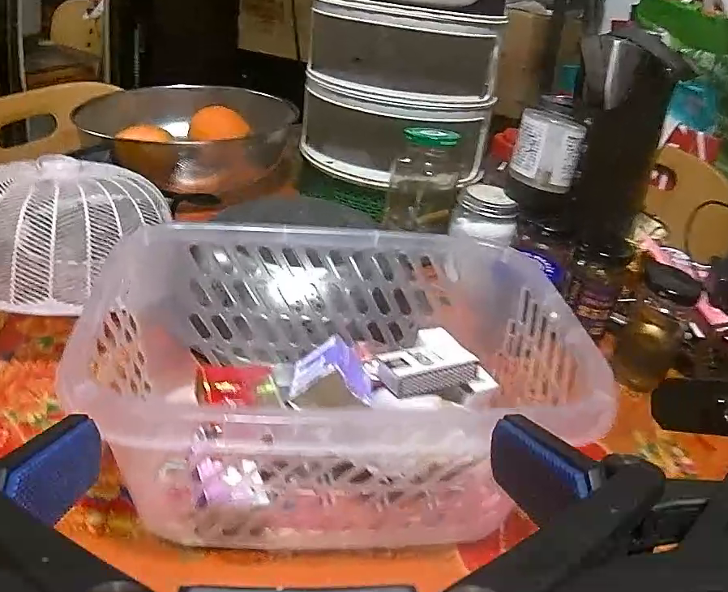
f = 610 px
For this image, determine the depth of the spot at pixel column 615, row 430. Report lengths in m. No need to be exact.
0.48 m

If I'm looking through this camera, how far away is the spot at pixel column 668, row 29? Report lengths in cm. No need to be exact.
101 cm

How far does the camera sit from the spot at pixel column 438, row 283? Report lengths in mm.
446 mm

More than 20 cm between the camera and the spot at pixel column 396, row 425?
Yes

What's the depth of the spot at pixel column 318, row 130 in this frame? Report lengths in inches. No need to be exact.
29 in

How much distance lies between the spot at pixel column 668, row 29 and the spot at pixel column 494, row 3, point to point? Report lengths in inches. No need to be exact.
24 in

